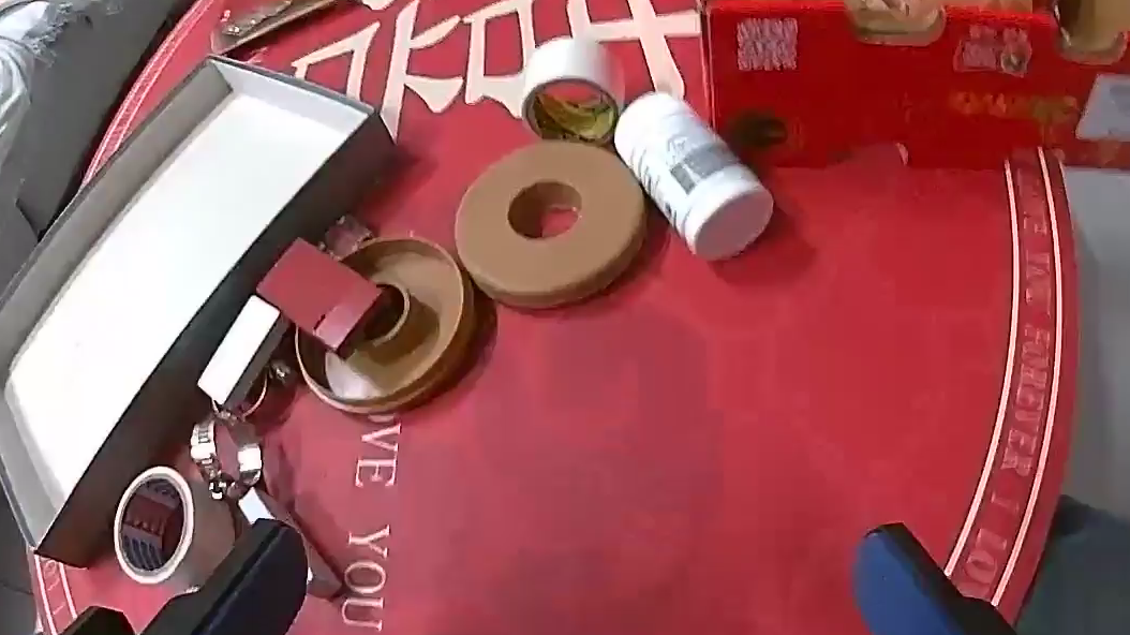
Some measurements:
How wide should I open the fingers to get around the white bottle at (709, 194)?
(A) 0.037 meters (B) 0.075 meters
A
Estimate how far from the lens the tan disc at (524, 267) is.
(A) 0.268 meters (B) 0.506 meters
A
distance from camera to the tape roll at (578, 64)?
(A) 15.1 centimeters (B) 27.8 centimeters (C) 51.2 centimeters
B
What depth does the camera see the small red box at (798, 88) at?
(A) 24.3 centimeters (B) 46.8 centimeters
A
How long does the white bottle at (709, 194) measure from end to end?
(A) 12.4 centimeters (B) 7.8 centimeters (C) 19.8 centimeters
B
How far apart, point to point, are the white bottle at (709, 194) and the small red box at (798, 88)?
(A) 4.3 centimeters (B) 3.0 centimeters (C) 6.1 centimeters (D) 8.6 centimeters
C
